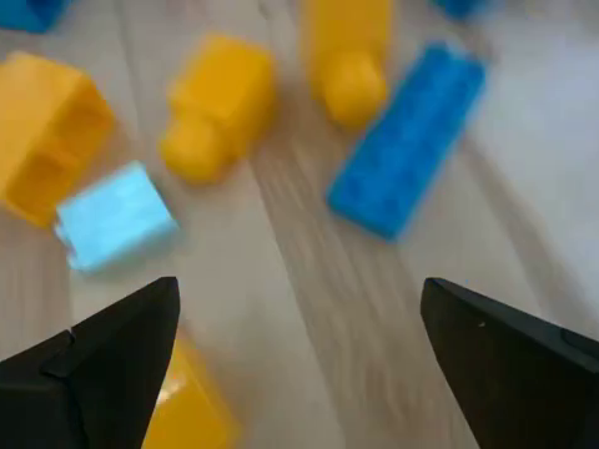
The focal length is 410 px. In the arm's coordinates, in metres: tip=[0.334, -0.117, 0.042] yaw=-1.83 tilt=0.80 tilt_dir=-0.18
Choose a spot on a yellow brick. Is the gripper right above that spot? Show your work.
Yellow brick: at (14, 150)
Spot straight below the gripper: (307, 336)
Gap right in the image ≈ -0.113 m
Gap up in the image ≈ 0.067 m
Image right, in the arm's axes = (cos(yaw), sin(yaw)) = (cos(-1.83), sin(-1.83)) = (-0.256, -0.967)
Image up, in the arm's axes = (-sin(yaw), cos(yaw)) = (0.967, -0.256)
Move = gap right × image right + gap up × image up = -0.113 × (-0.256, -0.967) + 0.067 × (0.967, -0.256) = (0.094, 0.092) m
New position = tip + move = (0.334, -0.117) + (0.094, 0.092) = (0.428, -0.025) m
Length of the move = √(0.094² + 0.092²) = 0.132 m
Lined up (within 0.02 m)? 0.132 ≥ 0.02, so no
